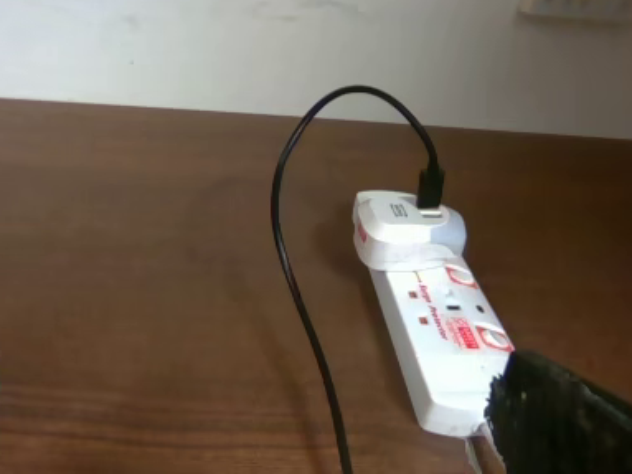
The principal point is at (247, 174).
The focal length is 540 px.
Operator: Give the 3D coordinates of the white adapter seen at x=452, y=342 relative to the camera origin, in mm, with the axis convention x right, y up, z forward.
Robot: (115, -94, 300)
